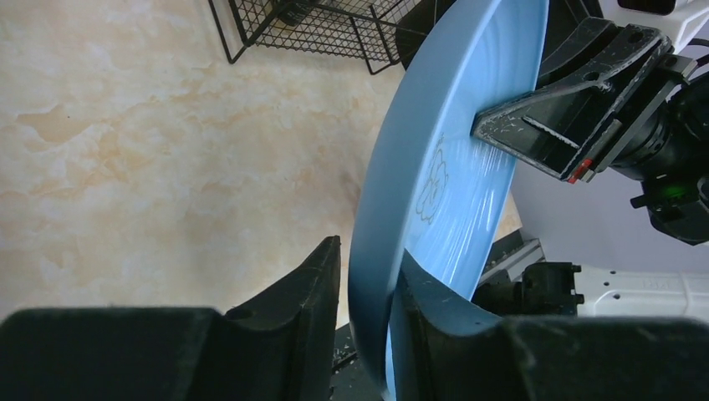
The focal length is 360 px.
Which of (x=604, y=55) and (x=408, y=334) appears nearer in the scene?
(x=408, y=334)

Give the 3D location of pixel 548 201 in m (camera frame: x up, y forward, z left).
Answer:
(-0.003, 0.808, -0.424)

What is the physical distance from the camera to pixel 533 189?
0.825 m

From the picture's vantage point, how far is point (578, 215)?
2.534ft

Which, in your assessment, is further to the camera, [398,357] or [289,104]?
[289,104]

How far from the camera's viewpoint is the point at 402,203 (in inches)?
3.66

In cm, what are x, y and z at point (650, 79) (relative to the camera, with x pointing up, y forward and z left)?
(7.6, 22.5, -18.2)

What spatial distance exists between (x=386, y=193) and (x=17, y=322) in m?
0.075

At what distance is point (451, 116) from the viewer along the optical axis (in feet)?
0.612

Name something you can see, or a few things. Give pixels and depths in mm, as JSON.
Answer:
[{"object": "rack", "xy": [317, 29], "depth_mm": 512}]

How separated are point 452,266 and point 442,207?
4.6 centimetres

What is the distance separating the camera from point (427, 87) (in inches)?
3.80

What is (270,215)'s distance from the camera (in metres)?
0.383

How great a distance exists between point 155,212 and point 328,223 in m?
0.188

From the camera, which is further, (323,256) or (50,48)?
(50,48)

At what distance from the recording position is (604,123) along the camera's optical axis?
23.0cm

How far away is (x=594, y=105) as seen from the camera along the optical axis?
232mm

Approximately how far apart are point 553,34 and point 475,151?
0.404 meters
